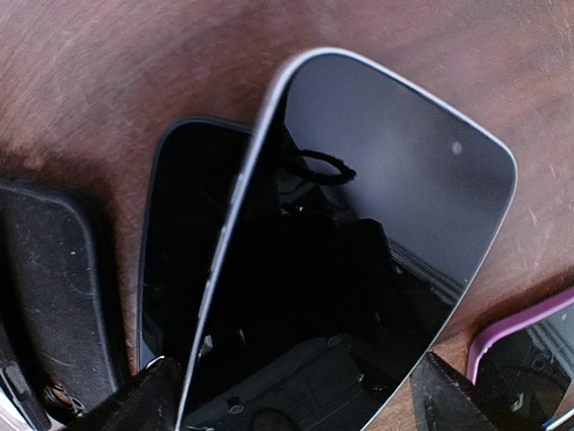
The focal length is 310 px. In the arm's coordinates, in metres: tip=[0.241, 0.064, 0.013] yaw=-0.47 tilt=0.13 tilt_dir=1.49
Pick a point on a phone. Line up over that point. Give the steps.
Phone: pixel (371, 195)
Going straight down, the gripper lands at: (296, 374)
Error right in the picture ≈ 0.021 m
Error up in the picture ≈ 0.060 m
Picture right, in the arm's axes = (cos(yaw), sin(yaw)) = (cos(-0.47), sin(-0.47)) = (0.892, -0.453)
Picture up, in the arm's axes = (-sin(yaw), cos(yaw)) = (0.453, 0.892)
Move = error right × picture right + error up × picture up = 0.021 × (0.892, -0.453) + 0.060 × (0.453, 0.892) = (0.046, 0.044) m
Target = tip + move = (0.241, 0.064) + (0.046, 0.044) = (0.287, 0.108) m
Distance to move = √(0.046² + 0.044²) = 0.064 m
Lined up before the move (within 0.02 m)? 0.064 ≥ 0.02, so no
